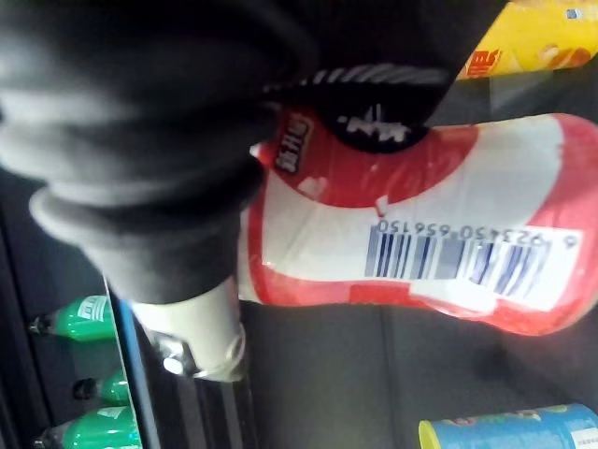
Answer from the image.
The spot at 380,275 from the spot at 561,189, distance (inches)? Answer: That's roughly 1.9 inches.
When you look at this picture and think about how far things are from the camera, which would you say is nearer, the spot at 229,393 or the spot at 561,189? Answer: I'd say the spot at 561,189.
Work out how far the spot at 163,351 is from the camera's viewpoint. (in inches) Answer: Depth: 3.0 inches.
Now find how far the spot at 229,393 is from the spot at 163,351. (in inches) Answer: About 1.0 inches apart.
